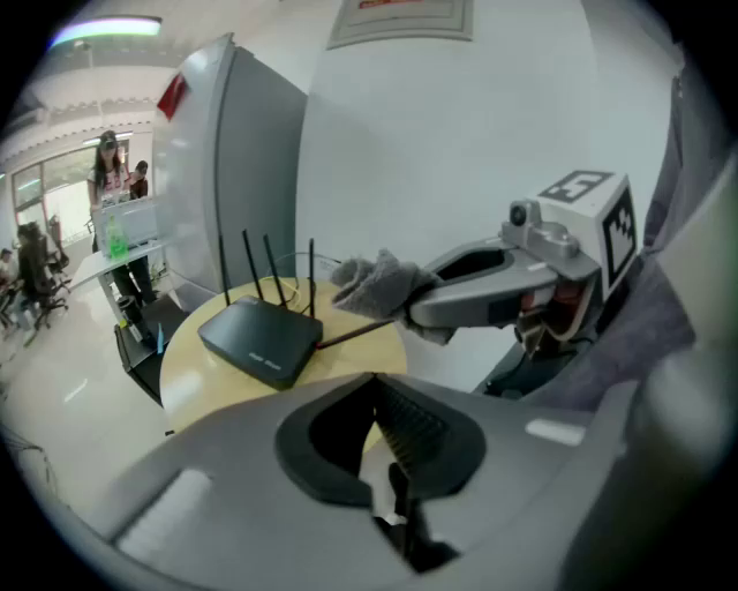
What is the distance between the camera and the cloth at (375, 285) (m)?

0.103 m.

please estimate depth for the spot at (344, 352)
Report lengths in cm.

39.0 cm.

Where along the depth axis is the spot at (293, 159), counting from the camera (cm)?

60.0 cm.

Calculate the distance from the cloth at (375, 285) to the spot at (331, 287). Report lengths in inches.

21.6 in.

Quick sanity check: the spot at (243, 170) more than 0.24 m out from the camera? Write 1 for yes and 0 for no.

1

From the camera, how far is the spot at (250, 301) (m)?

0.405 m.

